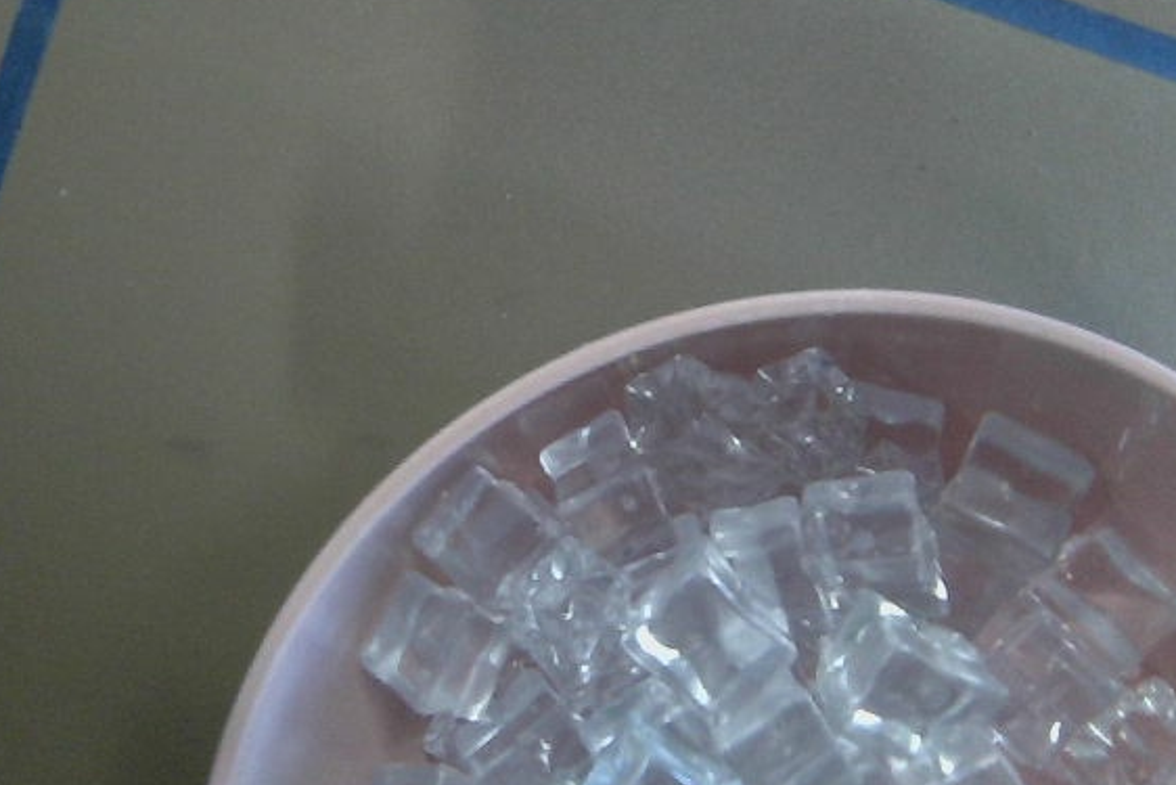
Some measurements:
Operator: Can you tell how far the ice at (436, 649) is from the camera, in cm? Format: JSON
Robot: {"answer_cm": 20.0}
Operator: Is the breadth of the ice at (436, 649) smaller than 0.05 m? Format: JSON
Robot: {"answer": true}
